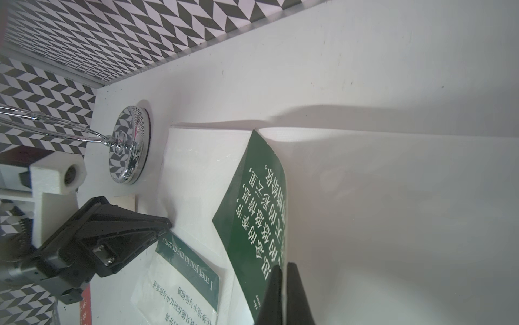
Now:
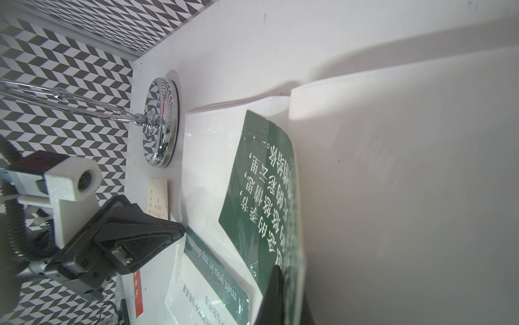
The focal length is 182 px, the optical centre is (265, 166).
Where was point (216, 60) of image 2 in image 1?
[186, 96]
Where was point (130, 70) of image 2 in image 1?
[92, 96]
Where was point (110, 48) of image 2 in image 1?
[71, 75]
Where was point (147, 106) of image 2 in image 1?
[118, 128]
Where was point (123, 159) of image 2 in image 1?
hidden
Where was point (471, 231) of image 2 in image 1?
[312, 181]
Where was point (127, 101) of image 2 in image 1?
[86, 125]
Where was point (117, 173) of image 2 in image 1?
hidden
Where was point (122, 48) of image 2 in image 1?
[85, 76]
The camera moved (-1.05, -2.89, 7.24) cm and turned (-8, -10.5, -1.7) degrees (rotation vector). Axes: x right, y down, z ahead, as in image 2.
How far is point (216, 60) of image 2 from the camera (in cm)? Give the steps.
Match in image 1: (186, 96)
Lens distortion: small, but non-square pixels can throw off triangulation
Depth ~ 21.9 cm
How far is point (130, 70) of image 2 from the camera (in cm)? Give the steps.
Match in image 1: (92, 96)
Lens distortion: small, but non-square pixels can throw off triangulation
Depth ~ 63.1 cm
